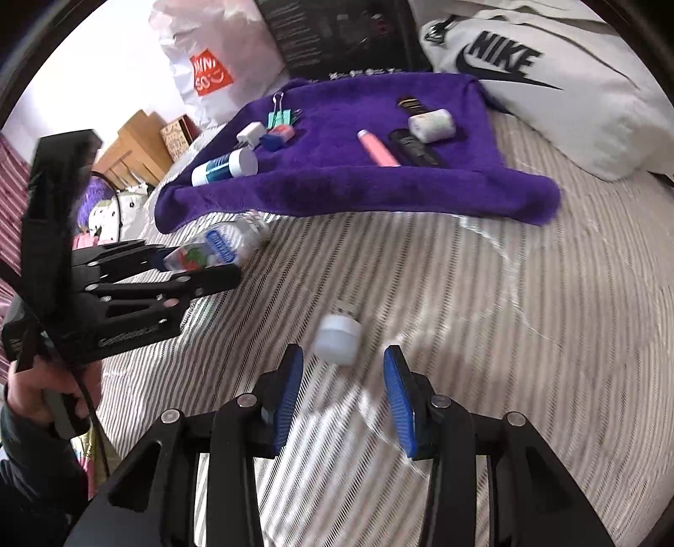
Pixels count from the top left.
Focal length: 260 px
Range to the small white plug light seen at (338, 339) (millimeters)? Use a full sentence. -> The distance from the camera to the small white plug light seen at (338, 339) is 132 millimeters.
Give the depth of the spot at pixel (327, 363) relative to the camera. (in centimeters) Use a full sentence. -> The spot at pixel (327, 363) appears at a camera distance of 14.6 centimeters.
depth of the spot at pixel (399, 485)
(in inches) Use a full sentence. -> The camera is separated from the spot at pixel (399, 485) by 4.1 inches.
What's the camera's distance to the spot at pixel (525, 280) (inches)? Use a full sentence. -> The camera sees the spot at pixel (525, 280) at a depth of 5.2 inches.
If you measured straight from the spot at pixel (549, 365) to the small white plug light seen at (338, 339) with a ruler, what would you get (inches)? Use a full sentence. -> Taking depth into account, the spot at pixel (549, 365) and the small white plug light seen at (338, 339) are 4.9 inches apart.
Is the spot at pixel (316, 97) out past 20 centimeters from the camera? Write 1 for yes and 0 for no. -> 1
